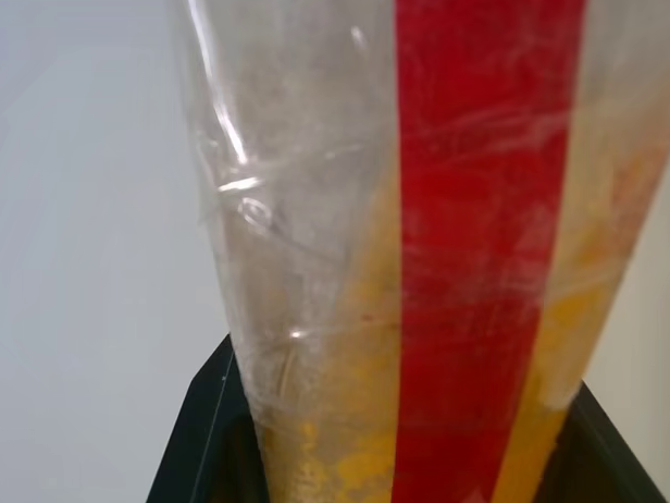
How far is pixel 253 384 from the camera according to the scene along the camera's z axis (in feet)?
0.21

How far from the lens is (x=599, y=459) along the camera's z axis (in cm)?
6.5

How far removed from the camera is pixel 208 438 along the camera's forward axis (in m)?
0.06

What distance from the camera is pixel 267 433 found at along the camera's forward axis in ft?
0.21

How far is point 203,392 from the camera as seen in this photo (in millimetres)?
68

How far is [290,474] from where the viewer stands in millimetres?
66

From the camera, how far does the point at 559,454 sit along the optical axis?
6.7cm

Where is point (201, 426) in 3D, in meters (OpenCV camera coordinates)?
(-0.020, 0.026, 0.063)

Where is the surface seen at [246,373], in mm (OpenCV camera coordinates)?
(-14, 19, 66)

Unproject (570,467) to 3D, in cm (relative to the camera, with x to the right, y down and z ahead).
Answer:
(3.7, 3.4, 6.7)

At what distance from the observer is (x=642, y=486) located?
0.211 ft

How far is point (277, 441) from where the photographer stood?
0.06 metres

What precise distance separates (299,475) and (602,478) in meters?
0.05
